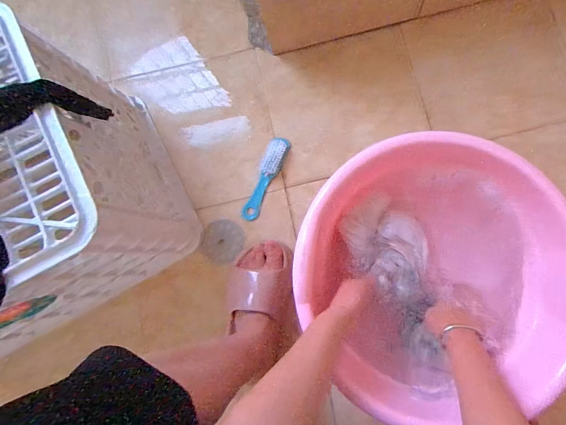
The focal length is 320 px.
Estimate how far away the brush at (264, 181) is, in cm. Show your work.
Edge pixels: (282, 137), (247, 221)
Actual size across the view ≈ 16.7 cm
Size in the image = √((282 - 247)² + (221 - 137)²) = 91 px
Distance from the camera = focal length × actual size / size in the image = 320 × 16.7 / 91 = 58.7 cm
